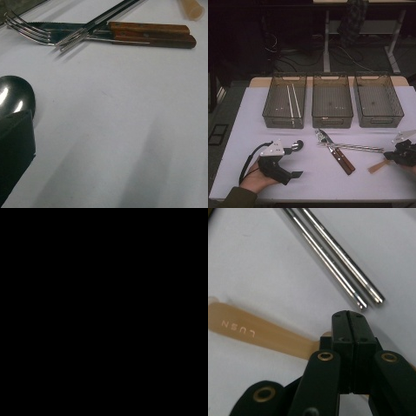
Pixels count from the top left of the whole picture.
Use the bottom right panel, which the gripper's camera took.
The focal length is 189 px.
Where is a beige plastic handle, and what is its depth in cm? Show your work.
Pixel: (248, 332)
Endpoints: (252, 343), (259, 316)
Size in pixels = √((259 - 252)² + (343 - 316)²) = 28 px
Physical size ≈ 1.7 cm
Distance from the camera = focal length × physical size / size in pixels = 189 × 1.7 / 28 = 11.5 cm
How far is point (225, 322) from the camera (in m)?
0.110
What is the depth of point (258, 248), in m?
0.133
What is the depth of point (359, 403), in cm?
10.0
